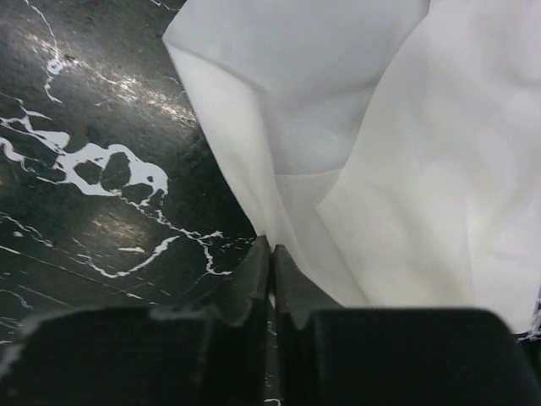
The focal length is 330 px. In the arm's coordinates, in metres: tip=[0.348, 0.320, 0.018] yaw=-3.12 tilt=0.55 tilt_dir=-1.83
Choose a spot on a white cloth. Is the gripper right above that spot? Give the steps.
White cloth: pixel (410, 209)
Spot straight below the gripper: (268, 244)
Error right in the picture ~ 0.065 m
Error up in the picture ~ 0.016 m
Picture right, in the arm's axes = (cos(yaw), sin(yaw)) = (cos(-3.12), sin(-3.12)) = (-1.000, -0.022)
Picture up, in the arm's axes = (-sin(yaw), cos(yaw)) = (0.022, -1.000)
Move = error right * picture right + error up * picture up = 0.065 * (-1.000, -0.022) + 0.016 * (0.022, -1.000) = (-0.065, -0.017) m
Target = tip + move = (0.348, 0.320) + (-0.065, -0.017) = (0.283, 0.303) m
Length of the move = sqrt((-0.065)**2 + (-0.017)**2) = 0.067 m
Lined up (within 0.02 m)? 0.067 >= 0.02, so no
